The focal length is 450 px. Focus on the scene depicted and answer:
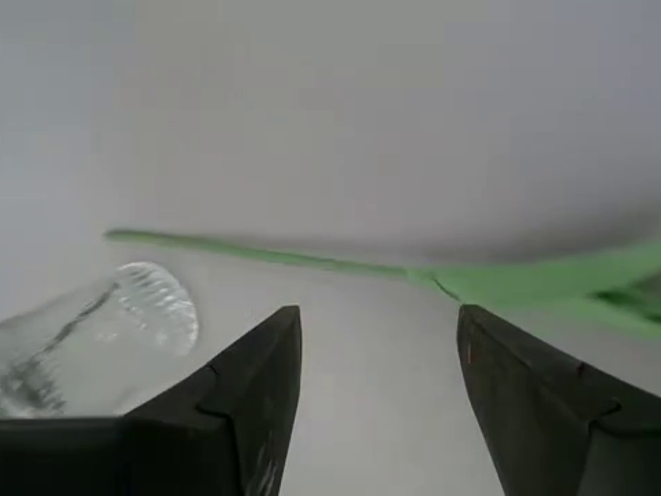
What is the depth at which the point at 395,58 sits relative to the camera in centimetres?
16.2

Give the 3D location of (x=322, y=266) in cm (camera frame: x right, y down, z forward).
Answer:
(-0.3, 0.9, 21.3)

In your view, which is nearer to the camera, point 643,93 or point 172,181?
point 643,93

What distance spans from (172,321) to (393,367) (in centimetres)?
14.0

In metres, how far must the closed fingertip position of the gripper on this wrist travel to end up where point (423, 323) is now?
0.097

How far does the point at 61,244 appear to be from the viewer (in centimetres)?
30.2

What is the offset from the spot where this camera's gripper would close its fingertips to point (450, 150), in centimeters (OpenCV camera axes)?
(3.2, -5.5, 5.7)

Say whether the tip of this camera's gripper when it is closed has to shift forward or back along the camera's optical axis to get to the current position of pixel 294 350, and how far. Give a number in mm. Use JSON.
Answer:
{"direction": "back", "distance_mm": 19}

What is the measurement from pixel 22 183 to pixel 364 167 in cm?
24.2

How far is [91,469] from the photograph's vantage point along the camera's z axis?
0.036 meters

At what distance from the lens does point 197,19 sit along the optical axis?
0.191 m

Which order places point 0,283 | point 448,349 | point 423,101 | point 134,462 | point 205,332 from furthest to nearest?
point 0,283 > point 205,332 > point 448,349 > point 423,101 > point 134,462

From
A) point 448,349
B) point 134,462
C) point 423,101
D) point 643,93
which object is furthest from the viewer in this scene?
point 448,349

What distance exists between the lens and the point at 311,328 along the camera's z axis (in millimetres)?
231

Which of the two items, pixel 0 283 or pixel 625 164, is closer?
pixel 625 164

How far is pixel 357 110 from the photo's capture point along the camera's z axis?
0.577 ft

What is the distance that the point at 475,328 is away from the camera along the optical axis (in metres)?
0.092

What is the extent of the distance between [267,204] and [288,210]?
0.036 feet

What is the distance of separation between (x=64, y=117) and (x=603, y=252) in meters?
0.274

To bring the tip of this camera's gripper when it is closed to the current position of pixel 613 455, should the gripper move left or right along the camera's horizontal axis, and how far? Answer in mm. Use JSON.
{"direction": "right", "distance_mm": 21}

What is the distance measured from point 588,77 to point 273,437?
0.140 m

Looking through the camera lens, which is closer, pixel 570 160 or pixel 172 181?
pixel 570 160

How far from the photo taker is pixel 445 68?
15.6 cm

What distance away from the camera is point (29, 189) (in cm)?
29.3

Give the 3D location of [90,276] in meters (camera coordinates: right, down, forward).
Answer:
(-0.160, 0.019, 0.301)

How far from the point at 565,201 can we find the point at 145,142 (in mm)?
198

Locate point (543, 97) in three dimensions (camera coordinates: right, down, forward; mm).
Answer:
(71, -50, 146)
